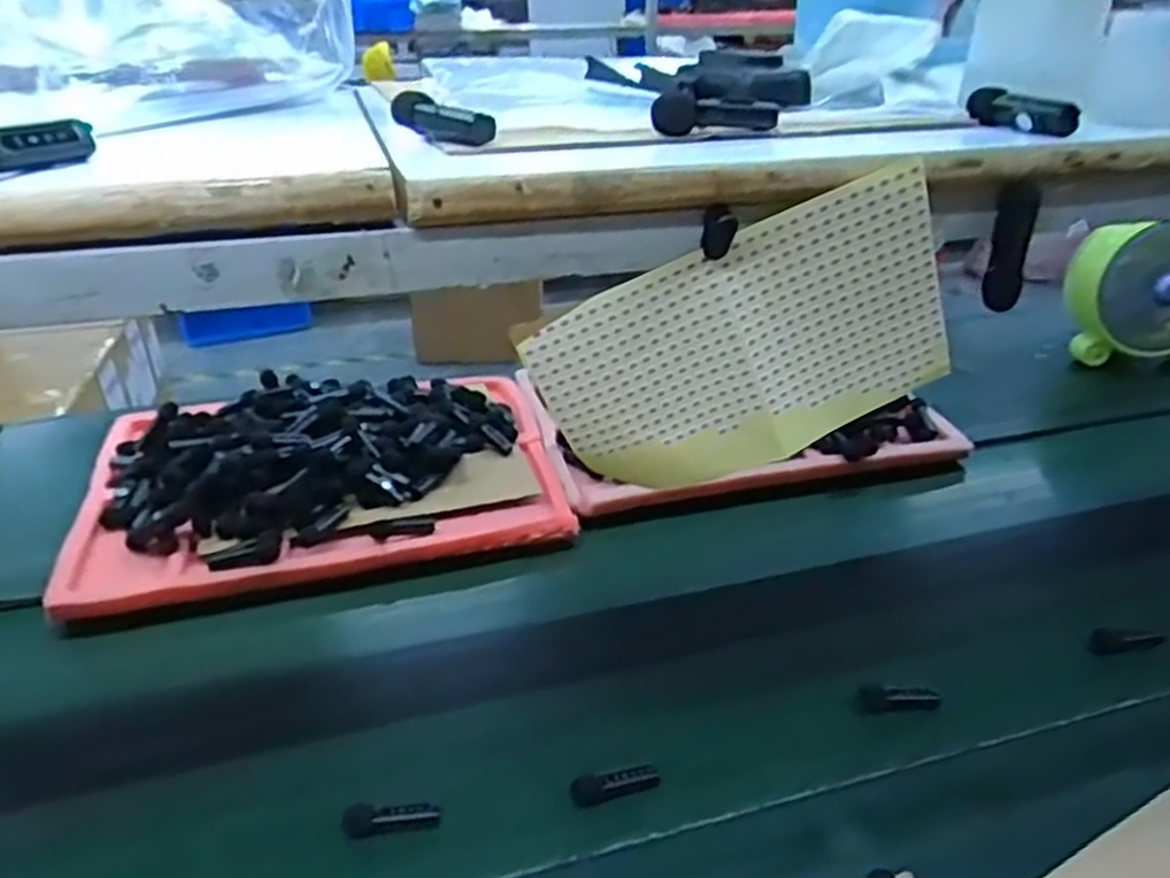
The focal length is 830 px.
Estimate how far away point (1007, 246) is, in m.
0.412
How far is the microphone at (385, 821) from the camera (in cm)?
58.6
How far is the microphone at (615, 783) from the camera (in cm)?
61.5
